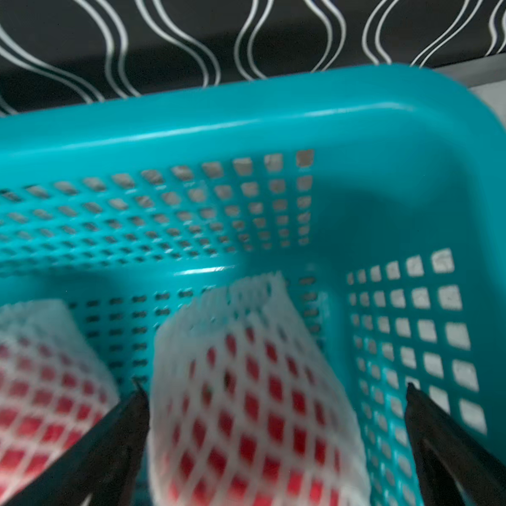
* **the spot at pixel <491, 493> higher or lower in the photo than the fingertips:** lower
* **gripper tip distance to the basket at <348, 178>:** 7.9 centimetres
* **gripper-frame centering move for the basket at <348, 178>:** 2.4 centimetres right, 6.3 centimetres up
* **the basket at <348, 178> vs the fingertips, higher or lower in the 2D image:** higher
